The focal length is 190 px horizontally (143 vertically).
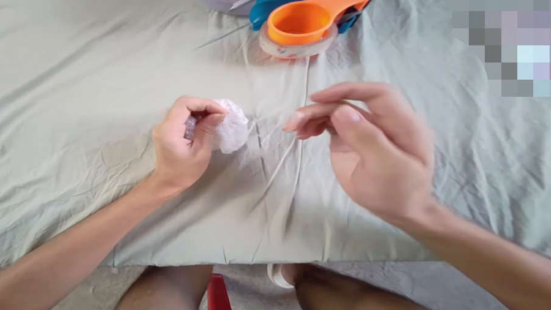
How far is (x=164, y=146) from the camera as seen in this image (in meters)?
0.16

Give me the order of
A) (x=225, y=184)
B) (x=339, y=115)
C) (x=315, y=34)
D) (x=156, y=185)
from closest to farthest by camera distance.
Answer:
(x=339, y=115) → (x=156, y=185) → (x=225, y=184) → (x=315, y=34)

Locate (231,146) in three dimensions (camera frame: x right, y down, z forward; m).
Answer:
(-0.048, -0.012, 0.210)

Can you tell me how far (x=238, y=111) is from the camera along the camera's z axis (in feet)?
0.72

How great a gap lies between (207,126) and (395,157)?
0.461 feet

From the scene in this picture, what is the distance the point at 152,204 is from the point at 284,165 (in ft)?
0.57

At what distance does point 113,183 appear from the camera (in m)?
0.21

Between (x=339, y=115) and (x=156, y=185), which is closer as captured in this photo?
(x=339, y=115)

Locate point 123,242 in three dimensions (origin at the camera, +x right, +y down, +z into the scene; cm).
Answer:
(-18.0, 14.5, 19.5)

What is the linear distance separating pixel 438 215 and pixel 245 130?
0.17 metres

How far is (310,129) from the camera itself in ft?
0.60

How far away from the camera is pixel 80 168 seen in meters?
0.20

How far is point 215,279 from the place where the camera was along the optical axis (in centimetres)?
61.7

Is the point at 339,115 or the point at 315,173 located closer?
the point at 339,115

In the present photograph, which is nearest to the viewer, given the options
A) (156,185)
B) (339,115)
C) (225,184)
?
(339,115)

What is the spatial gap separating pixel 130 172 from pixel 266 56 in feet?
1.01

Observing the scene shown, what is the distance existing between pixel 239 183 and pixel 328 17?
0.31m

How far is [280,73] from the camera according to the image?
0.999ft

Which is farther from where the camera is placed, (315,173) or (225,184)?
(315,173)

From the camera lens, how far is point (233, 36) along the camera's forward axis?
1.000 feet

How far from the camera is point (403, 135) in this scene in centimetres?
16.3

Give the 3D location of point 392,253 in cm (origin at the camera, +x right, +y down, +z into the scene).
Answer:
(11.9, 14.3, 28.0)

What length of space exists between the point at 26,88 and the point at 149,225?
14.01 inches
